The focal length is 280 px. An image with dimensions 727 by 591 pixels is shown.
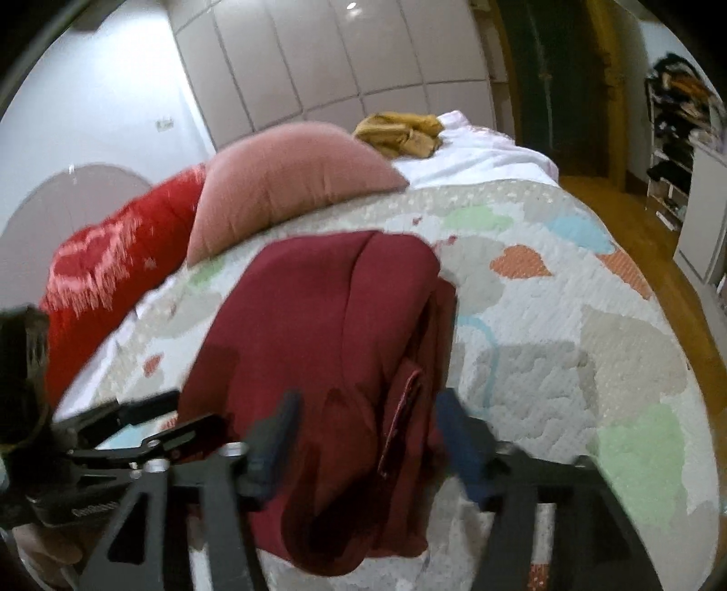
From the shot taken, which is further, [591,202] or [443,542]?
[591,202]

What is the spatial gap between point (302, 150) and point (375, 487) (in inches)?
18.12

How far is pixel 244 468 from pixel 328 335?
0.103 metres

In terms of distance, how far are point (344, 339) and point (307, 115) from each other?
7.111 ft

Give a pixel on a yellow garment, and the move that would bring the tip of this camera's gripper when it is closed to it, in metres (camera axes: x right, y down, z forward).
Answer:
(400,130), offset (0.092, -0.519, 0.464)

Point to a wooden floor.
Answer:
(673, 273)

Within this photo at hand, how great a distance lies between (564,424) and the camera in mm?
134

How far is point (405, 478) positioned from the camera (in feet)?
0.393

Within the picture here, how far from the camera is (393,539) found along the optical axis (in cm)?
10.1

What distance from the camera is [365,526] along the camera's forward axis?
106 mm

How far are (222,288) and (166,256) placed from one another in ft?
0.930

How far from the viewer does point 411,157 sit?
615mm

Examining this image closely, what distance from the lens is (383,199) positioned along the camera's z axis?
435 millimetres

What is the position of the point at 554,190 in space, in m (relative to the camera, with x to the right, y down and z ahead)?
(0.305, -0.209, 0.341)

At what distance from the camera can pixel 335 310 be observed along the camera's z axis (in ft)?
0.579

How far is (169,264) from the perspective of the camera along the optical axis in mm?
509

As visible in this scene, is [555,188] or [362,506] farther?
[555,188]

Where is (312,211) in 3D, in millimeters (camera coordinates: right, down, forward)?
(-89, -190, 458)

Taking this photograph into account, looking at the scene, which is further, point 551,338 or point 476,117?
point 476,117
